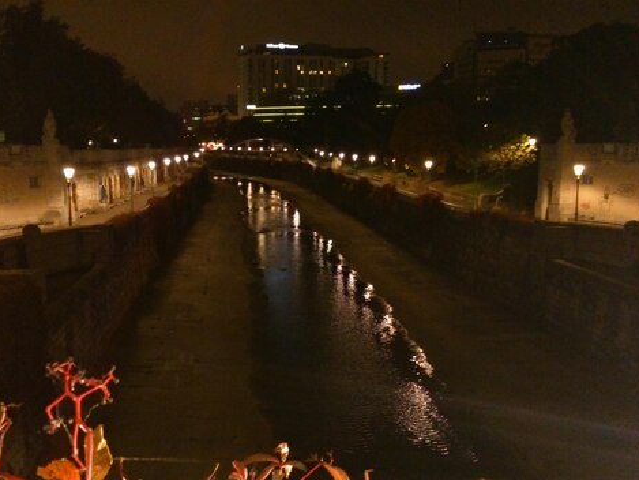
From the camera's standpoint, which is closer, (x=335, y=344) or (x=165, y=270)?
(x=335, y=344)

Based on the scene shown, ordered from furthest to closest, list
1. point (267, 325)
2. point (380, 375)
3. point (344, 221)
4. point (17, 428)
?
point (344, 221), point (267, 325), point (380, 375), point (17, 428)

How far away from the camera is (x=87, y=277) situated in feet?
62.1

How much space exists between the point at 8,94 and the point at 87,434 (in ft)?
168

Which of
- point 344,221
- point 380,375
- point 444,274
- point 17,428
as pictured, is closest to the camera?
point 17,428

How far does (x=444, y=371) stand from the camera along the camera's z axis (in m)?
19.2

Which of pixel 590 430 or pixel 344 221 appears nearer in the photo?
pixel 590 430

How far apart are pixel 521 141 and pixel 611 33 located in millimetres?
7849

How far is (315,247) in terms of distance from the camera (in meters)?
42.3

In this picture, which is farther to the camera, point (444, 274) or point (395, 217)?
point (395, 217)

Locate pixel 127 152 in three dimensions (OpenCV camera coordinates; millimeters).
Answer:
(-13335, -6101, 58255)

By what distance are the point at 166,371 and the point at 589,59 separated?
32321mm

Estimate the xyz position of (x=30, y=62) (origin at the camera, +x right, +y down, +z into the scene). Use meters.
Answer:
(-18.99, -11.69, 54.94)

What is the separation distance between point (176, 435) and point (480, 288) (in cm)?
1634

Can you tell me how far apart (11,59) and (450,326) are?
134 ft

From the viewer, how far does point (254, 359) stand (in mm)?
19800

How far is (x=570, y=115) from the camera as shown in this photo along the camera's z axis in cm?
3906

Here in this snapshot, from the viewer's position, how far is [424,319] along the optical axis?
24696mm

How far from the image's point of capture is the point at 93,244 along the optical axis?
88.9ft

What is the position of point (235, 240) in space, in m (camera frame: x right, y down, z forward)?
(-4.45, 0.04, 44.43)

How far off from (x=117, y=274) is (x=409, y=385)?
30.4ft

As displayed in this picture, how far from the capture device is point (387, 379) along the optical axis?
60.9 feet

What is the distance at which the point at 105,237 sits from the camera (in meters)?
26.0
